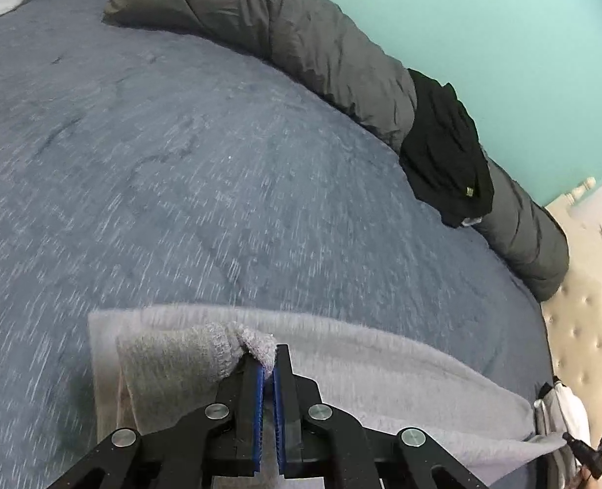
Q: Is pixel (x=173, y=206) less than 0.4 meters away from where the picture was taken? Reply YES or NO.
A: YES
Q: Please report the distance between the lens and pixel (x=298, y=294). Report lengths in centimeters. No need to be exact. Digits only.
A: 33
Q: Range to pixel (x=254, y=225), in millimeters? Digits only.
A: 340
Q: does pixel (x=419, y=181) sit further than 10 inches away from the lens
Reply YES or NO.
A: YES
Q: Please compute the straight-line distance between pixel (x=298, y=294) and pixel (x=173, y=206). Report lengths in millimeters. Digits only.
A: 164
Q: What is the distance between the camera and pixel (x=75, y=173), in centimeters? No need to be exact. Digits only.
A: 23
